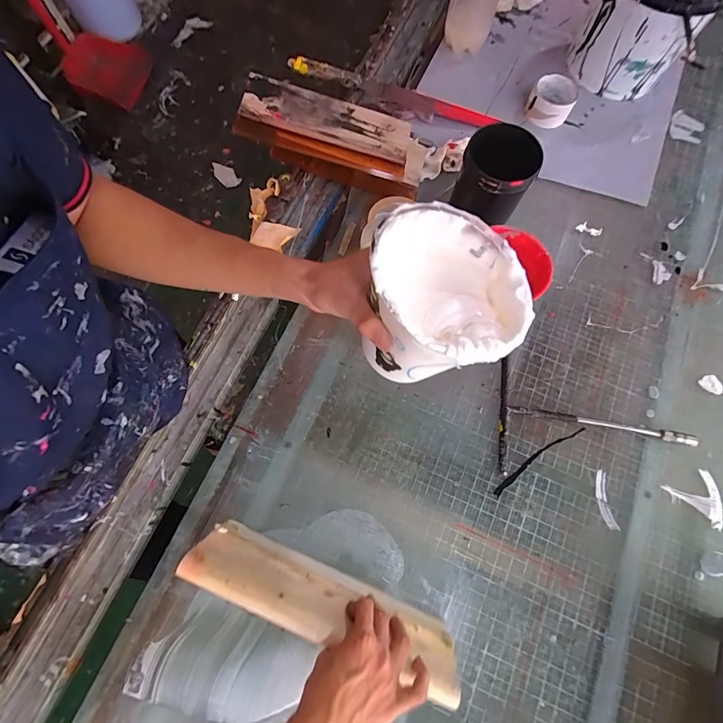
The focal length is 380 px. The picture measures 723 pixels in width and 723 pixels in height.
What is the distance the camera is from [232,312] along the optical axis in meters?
0.604

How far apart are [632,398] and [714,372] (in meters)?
0.142

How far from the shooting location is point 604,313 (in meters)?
0.620

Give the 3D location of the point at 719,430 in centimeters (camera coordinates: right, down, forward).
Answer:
(53.0, 10.2, 56.8)

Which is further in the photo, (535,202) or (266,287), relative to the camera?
(535,202)

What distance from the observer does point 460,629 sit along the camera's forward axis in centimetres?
49.7

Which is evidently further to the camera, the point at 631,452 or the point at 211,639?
the point at 631,452

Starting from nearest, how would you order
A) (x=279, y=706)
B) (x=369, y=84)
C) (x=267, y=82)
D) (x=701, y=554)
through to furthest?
(x=279, y=706), (x=701, y=554), (x=267, y=82), (x=369, y=84)

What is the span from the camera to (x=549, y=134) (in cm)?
71.7

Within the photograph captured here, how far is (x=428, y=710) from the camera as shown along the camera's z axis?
0.474 metres

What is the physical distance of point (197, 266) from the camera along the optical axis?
34.1 cm

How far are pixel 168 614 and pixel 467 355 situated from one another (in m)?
0.521

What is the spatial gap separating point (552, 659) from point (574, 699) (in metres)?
0.048

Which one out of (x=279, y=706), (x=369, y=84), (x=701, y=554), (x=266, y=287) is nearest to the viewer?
(x=266, y=287)

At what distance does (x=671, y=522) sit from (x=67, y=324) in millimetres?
733

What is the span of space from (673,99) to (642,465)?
65.4cm

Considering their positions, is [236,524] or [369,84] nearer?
[236,524]

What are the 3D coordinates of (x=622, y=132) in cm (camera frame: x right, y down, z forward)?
(47.8, -41.9, 70.3)

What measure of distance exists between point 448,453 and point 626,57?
71.1cm

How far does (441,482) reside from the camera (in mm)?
549

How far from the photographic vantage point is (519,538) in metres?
0.531

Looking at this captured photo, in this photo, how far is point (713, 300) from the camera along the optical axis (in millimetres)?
630

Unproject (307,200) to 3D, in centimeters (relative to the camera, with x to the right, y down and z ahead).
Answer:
(-9.6, -28.8, 68.7)
